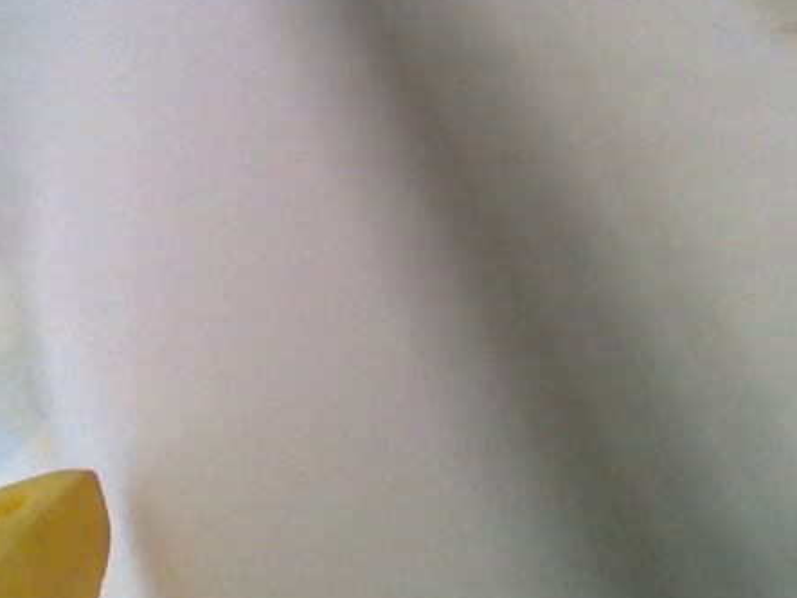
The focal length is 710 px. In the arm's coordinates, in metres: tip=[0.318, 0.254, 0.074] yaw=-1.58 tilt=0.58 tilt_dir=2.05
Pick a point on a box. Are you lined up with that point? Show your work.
Box: at (421, 256)
Going straight down, the gripper lands at: (529, 238)
Offset right in the image ≈ -0.021 m
Offset up in the image ≈ -0.010 m
Image right, in the arm's axes = (cos(yaw), sin(yaw)) = (cos(-1.58), sin(-1.58)) = (-0.009, -1.000)
Image up, in the arm's axes = (-sin(yaw), cos(yaw)) = (1.000, -0.009)
Move = offset right × image right + offset up × image up = -0.021 × (-0.009, -1.000) + (-0.010) × (1.000, -0.009) = (-0.010, 0.021) m
New position = tip + move = (0.318, 0.254) + (-0.010, 0.021) = (0.308, 0.275) m
Distance to move = √((-0.010)² + 0.021²) = 0.023 m
Lined up (within 0.02 m)? 0.023 ≥ 0.02, so no
